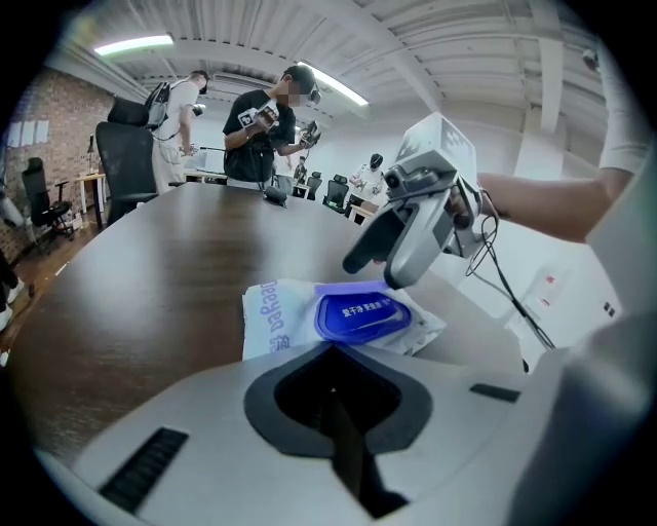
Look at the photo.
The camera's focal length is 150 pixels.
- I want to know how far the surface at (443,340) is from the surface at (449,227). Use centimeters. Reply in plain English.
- A string stretched from the surface at (443,340) to the surface at (449,227) would measure 17.5 cm.
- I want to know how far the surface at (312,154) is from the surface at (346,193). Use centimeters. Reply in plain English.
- A string stretched from the surface at (312,154) to the surface at (346,193) would measure 251.0 cm.
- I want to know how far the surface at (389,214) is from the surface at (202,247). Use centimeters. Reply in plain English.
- A string stretched from the surface at (389,214) to the surface at (202,247) would measure 27.4 cm.
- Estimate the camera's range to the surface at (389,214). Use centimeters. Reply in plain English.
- From the viewpoint of this photo, the surface at (389,214) is 16.7 cm away.
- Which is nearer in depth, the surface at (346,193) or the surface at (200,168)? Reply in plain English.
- Of the surface at (346,193) and the surface at (200,168), the one in front from the camera's view is the surface at (200,168).
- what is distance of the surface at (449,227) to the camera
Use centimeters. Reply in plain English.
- The depth of the surface at (449,227) is 10.7 cm.
